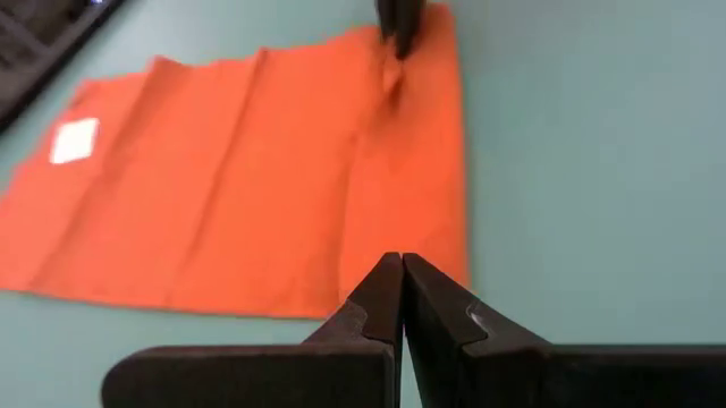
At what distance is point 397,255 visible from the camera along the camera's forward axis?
0.105m

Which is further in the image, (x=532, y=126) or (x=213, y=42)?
(x=213, y=42)

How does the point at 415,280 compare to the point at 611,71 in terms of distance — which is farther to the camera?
the point at 611,71

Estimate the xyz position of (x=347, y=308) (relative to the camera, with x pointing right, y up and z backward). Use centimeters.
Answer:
(-0.4, -1.9, -7.0)

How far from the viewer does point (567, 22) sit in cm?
25.6

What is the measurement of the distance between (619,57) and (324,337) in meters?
0.268

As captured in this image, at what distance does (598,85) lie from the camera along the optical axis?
22.7 centimetres

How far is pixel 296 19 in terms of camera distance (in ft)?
1.183

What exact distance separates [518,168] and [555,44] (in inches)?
4.03

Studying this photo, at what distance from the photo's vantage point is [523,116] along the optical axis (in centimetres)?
23.5

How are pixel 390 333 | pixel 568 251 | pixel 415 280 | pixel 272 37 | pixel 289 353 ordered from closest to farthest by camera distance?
1. pixel 289 353
2. pixel 390 333
3. pixel 415 280
4. pixel 568 251
5. pixel 272 37

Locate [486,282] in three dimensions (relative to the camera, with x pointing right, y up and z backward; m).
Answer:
(0.063, -0.040, -0.193)

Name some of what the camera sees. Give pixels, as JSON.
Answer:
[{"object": "tag", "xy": [75, 141]}, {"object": "towel", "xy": [227, 180]}]

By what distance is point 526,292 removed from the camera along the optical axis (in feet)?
0.606

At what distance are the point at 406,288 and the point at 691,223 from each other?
0.172 m

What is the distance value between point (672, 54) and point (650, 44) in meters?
0.014

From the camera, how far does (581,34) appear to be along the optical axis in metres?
0.248

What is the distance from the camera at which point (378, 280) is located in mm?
85
